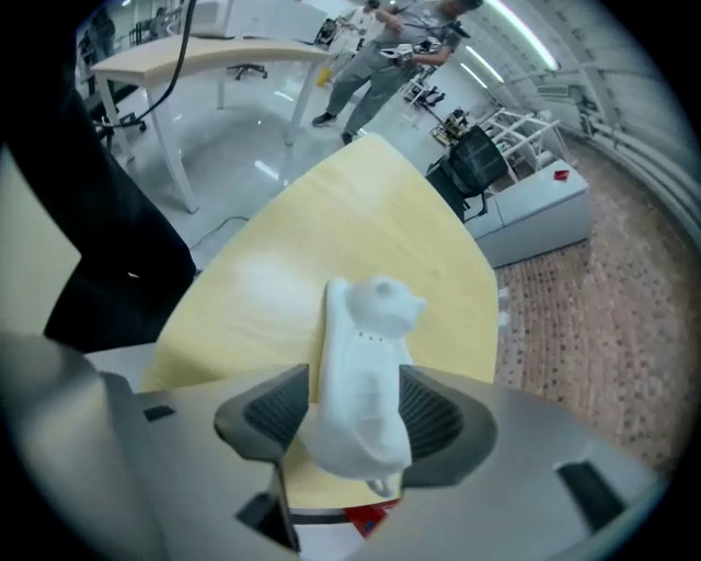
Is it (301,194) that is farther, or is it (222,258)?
(301,194)

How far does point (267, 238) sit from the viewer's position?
0.451 feet

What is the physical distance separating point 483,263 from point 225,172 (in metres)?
1.368

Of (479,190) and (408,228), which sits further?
(479,190)

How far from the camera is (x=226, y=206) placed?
73.6 centimetres

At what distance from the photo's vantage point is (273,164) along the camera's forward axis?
0.924 meters

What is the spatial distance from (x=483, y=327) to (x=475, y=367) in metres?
0.104

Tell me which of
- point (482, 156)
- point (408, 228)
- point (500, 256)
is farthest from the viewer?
point (500, 256)

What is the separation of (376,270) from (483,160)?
1.602 metres

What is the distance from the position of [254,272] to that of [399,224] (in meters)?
0.211

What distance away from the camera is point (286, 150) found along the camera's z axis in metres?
0.996

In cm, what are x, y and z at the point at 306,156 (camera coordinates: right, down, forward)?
(-34.7, -97.9, 106.6)

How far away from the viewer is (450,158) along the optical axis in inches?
40.65

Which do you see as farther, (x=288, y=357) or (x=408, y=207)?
(x=408, y=207)

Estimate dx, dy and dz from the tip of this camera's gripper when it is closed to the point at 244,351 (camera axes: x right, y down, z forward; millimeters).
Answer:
(-73, -1, 0)

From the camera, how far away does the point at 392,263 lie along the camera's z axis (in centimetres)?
21.2

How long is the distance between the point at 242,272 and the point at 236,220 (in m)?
0.892

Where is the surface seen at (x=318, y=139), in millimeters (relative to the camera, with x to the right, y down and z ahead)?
(-290, -1262, 1170)

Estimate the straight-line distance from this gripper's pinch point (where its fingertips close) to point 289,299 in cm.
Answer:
6.6

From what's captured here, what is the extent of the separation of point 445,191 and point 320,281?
137.6 cm

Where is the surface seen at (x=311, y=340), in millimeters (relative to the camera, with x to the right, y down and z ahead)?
(-34, 49, 136)

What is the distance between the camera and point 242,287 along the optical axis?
11.7 cm

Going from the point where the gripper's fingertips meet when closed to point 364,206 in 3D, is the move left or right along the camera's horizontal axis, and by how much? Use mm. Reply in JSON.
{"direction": "right", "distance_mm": 25}

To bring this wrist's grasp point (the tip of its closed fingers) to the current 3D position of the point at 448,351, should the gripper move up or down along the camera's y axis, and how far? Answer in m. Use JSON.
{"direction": "down", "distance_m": 0.057}

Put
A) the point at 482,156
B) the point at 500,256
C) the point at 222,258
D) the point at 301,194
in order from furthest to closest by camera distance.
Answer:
the point at 500,256 > the point at 482,156 > the point at 301,194 > the point at 222,258

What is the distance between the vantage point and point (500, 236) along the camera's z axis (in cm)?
115.6

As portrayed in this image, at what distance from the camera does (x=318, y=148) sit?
1.144 metres
